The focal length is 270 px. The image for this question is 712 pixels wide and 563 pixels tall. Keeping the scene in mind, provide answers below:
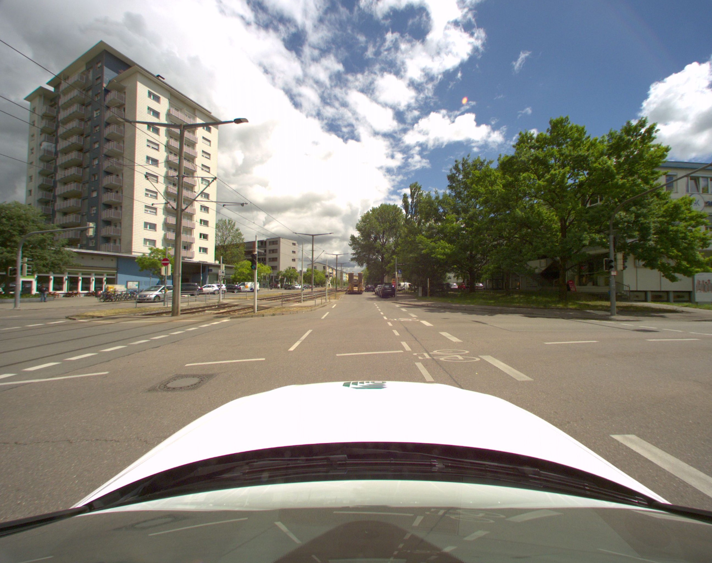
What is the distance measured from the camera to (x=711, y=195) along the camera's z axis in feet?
68.6

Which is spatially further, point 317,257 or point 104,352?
point 317,257

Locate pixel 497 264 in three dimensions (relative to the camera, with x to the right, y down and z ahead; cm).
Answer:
(946, -107, 1851)

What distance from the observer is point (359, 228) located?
213ft

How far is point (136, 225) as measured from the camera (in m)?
43.0

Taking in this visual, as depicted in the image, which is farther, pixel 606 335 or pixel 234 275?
pixel 234 275

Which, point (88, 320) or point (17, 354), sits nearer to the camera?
point (17, 354)

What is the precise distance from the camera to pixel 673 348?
5.93m

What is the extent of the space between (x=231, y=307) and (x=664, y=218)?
2588 cm

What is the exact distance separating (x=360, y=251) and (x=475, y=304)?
1861 inches

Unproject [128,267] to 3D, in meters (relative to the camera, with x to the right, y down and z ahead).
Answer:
(-34.28, -1.89, 39.33)

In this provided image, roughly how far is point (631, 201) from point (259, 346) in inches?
729

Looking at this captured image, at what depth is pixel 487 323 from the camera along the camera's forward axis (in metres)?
10.5

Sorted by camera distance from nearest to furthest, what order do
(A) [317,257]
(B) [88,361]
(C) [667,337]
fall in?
(B) [88,361]
(C) [667,337]
(A) [317,257]

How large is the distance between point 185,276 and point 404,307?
49.5 meters

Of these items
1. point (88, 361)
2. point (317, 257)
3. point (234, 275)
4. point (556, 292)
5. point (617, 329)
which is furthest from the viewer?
point (234, 275)

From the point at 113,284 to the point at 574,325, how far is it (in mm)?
51472

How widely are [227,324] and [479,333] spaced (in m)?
9.17

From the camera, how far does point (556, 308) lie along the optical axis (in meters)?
15.8

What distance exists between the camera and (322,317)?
12669mm

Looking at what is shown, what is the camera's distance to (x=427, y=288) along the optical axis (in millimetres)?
28722

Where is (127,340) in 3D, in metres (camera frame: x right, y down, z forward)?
(-6.79, 1.73, 7.75)

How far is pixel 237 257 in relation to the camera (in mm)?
72545
